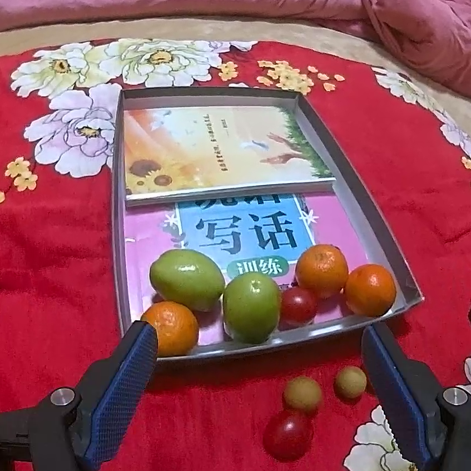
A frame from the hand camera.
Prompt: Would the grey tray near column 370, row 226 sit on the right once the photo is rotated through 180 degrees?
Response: no

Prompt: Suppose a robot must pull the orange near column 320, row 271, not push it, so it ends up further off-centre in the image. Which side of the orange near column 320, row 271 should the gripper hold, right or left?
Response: right

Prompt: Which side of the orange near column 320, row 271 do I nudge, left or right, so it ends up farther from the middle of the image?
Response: left

